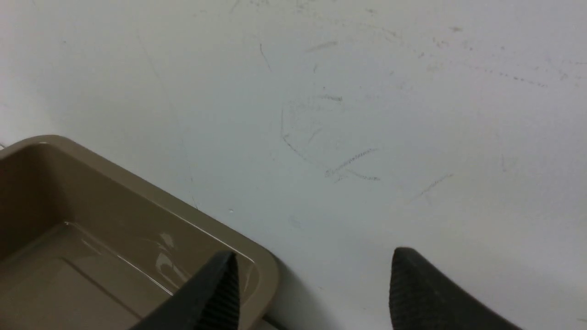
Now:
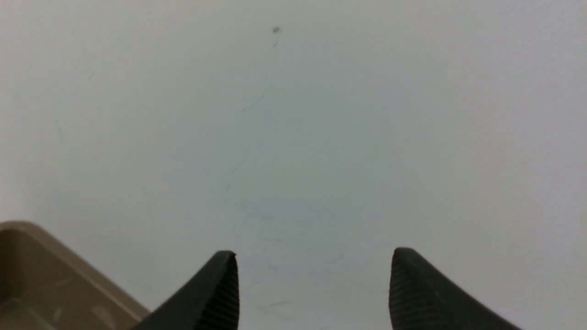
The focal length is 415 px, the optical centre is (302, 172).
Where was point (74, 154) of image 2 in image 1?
[56, 20]
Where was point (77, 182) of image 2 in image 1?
[73, 61]
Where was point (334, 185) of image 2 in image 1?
out of view
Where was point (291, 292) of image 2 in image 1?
[367, 140]
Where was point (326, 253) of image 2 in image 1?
[420, 40]
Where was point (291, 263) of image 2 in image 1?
[360, 85]
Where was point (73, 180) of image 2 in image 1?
[69, 61]
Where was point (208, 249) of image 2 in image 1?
[236, 104]
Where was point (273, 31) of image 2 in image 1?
out of view
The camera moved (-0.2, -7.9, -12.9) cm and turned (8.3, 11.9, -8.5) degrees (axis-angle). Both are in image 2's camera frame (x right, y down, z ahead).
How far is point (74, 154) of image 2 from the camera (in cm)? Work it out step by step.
Match in image 1: (56, 20)
Lens distortion: small
Corrected for the turn = (56, 20) rotated by (-8.3, -11.9, 8.5) degrees = (-36, 23)
Parallax in y = 23 − 154 = -131 px
Pixels from centre = 23 − 172 = -149 px
Depth = (focal length × move down − pixels from centre × move ahead) / parallax = (415 × (-7.9) − (-149) × (-12.9)) / (-131) = (-3278.5 − 1922.1) / (-131) = -5200.6 / (-131) = 39.7 cm
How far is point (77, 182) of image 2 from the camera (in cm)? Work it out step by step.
Match in image 1: (73, 61)
Lens distortion: small
Corrected for the turn = (73, 61) rotated by (-8.3, -11.9, 8.5) degrees = (-26, 69)
Parallax in y = 69 − 182 = -113 px
Pixels from centre = 69 − 172 = -103 px
Depth = (focal length × move down − pixels from centre × move ahead) / parallax = (415 × (-7.9) − (-103) × (-12.9)) / (-113) = (-3278.5 − 1328.7) / (-113) = -4607.2 / (-113) = 40.8 cm
